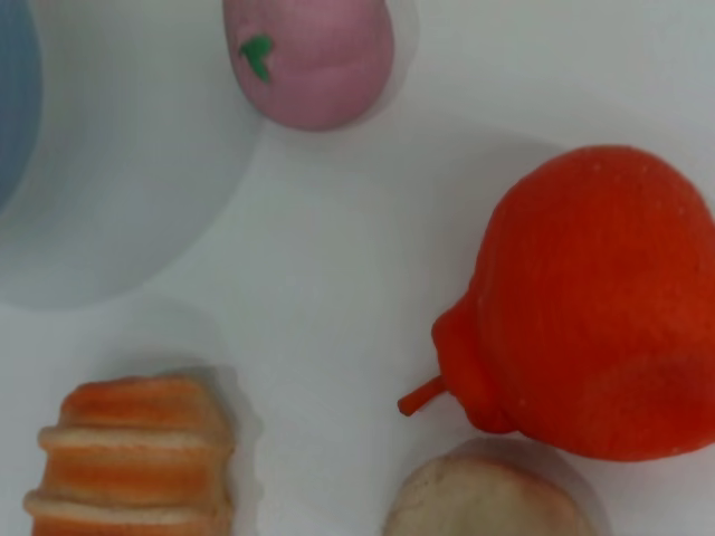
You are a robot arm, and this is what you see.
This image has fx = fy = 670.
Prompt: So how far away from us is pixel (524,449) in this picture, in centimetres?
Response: 20.3

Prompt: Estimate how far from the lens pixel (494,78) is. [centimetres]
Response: 23.5

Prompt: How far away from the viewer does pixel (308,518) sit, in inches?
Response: 8.3

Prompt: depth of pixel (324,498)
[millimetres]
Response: 212

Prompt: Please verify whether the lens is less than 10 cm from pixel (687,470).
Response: no

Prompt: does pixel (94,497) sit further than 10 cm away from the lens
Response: yes

